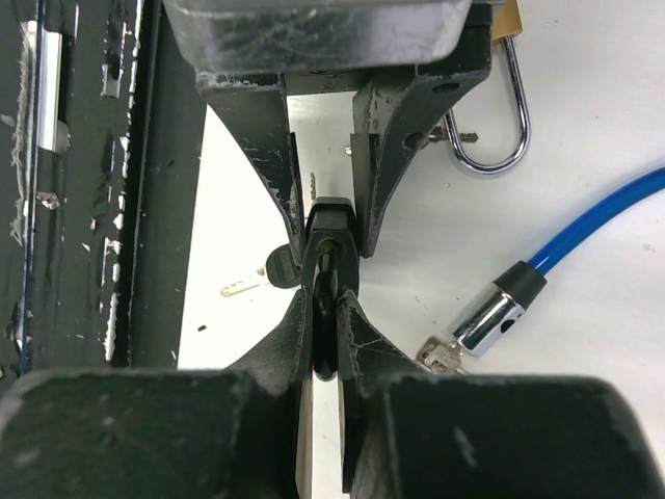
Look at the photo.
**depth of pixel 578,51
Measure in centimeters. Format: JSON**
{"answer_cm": 22.5}

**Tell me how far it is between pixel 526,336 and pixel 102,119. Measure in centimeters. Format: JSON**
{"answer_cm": 29.6}

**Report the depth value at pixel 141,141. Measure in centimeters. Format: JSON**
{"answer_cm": 26.0}

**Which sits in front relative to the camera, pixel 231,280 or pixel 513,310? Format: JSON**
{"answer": "pixel 513,310"}

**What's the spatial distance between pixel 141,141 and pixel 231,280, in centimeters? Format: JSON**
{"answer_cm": 10.6}

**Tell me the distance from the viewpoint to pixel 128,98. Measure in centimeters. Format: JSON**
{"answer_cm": 24.6}

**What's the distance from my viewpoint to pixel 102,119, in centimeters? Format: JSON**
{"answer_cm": 24.8}

